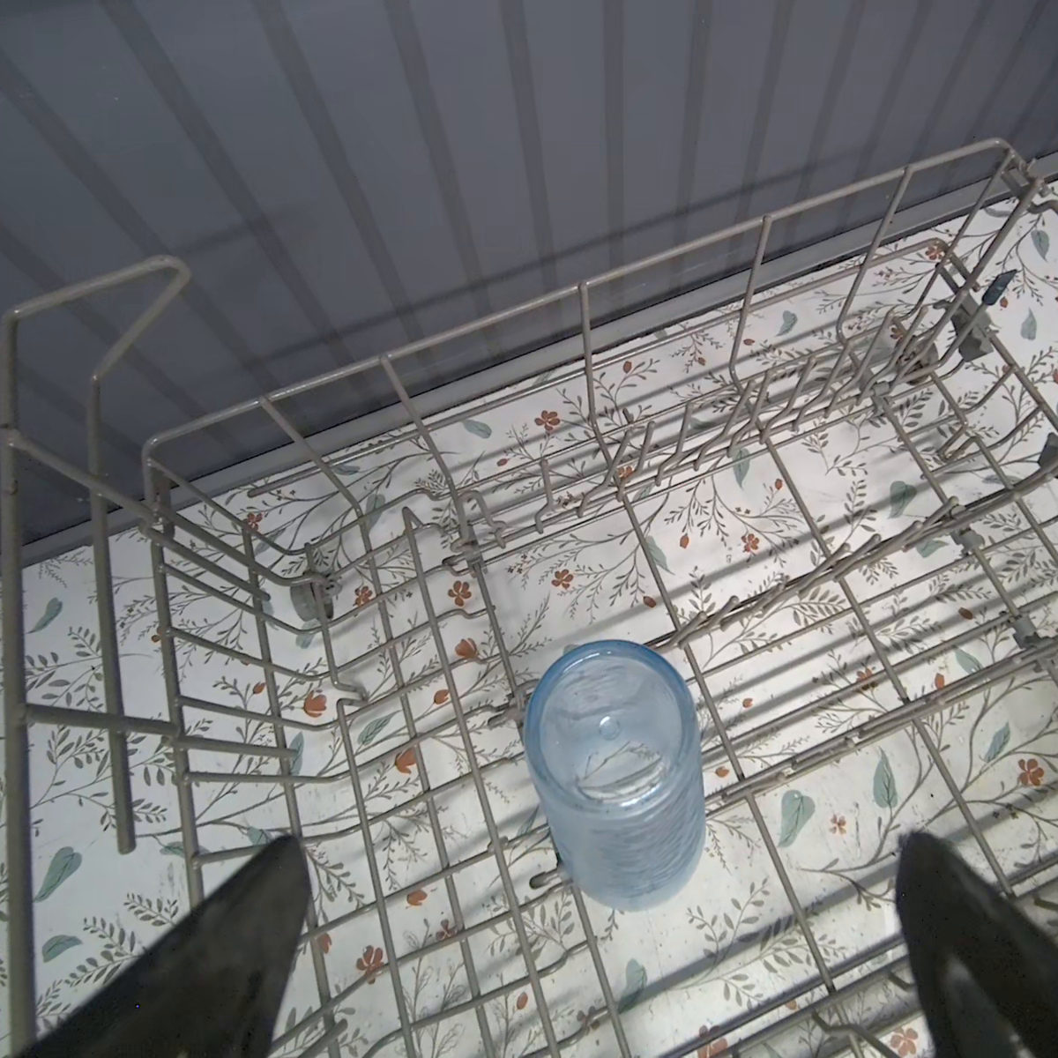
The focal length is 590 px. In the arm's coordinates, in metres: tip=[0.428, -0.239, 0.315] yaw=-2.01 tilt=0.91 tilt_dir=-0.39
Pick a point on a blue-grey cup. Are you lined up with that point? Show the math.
Blue-grey cup: at (614, 787)
Going straight down, the gripper lands at: (617, 849)
Error right in the picture ≈ -0.001 m
Error up in the picture ≈ 0.018 m
Picture right, in the arm's axes = (cos(yaw), sin(yaw)) = (cos(-2.01), sin(-2.01)) = (-0.425, -0.905)
Picture up, in the arm's axes = (-sin(yaw), cos(yaw)) = (0.905, -0.425)
Move = error right * picture right + error up * picture up = -0.001 * (-0.425, -0.905) + 0.018 * (0.905, -0.425) = (0.017, -0.007) m
Target = tip + move = (0.428, -0.239) + (0.017, -0.007) = (0.445, -0.246) m
Length of the move = sqrt(0.017^2 + (-0.007)^2) = 0.018 m
Lined up (within 0.02 m)? 0.018 < 0.02, so yes
